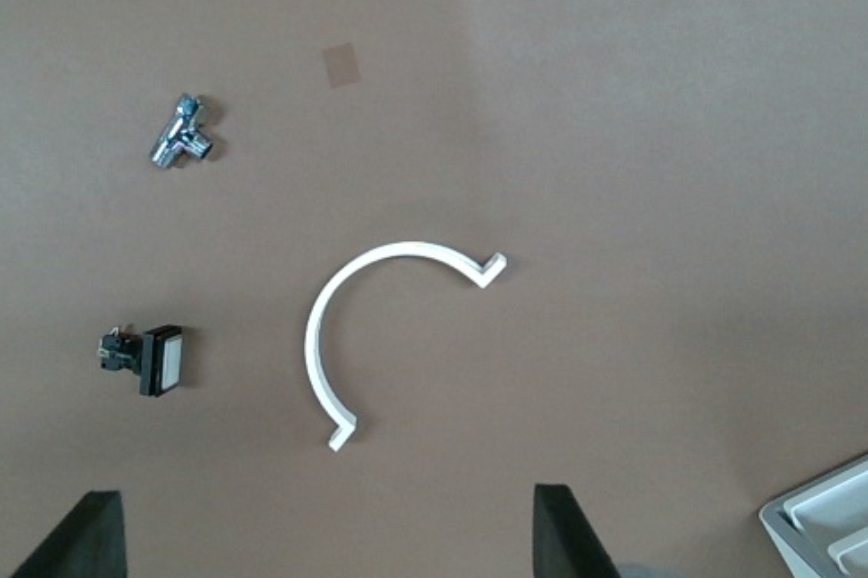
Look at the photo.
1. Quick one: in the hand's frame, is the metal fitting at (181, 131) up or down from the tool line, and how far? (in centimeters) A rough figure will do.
Up: 11 centimeters
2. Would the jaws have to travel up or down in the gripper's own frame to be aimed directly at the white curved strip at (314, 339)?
Down
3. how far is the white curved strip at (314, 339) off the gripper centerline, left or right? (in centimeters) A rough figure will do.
Left: 4 centimeters
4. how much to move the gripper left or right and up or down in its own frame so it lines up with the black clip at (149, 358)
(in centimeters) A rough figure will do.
Left: 16 centimeters and down: 6 centimeters
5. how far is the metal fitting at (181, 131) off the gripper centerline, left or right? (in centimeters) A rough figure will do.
Left: 14 centimeters
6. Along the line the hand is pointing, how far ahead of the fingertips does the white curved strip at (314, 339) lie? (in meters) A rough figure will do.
0.37 meters
